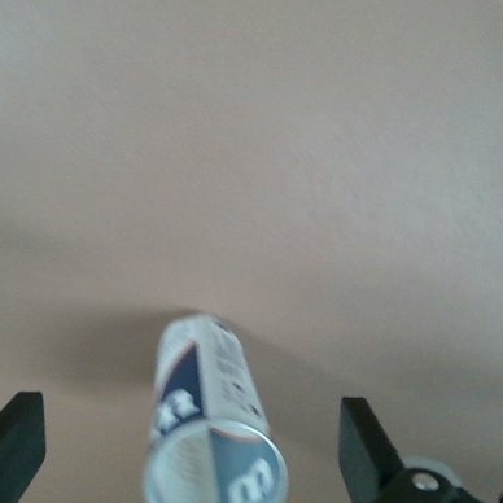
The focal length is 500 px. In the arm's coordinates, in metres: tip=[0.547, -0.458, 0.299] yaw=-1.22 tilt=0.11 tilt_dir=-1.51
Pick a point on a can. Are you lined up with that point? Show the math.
Can: at (215, 482)
Going straight down, the gripper lands at: (180, 264)
Gap right in the picture ≈ 0.016 m
Gap up in the picture ≈ -0.113 m
Picture right, in the arm's axes = (cos(yaw), sin(yaw)) = (cos(-1.22), sin(-1.22)) = (0.344, -0.939)
Picture up, in the arm's axes = (-sin(yaw), cos(yaw)) = (0.939, 0.344)
Move = gap right × picture right + gap up × picture up = 0.016 × (0.344, -0.939) + (-0.113) × (0.939, 0.344) = (-0.101, -0.054) m
New position = tip + move = (0.547, -0.458) + (-0.101, -0.054) = (0.446, -0.512) m
Distance to move = √((-0.101)² + (-0.054)²) = 0.115 m
Lined up (within 0.02 m)? 0.115 ≥ 0.02, so no
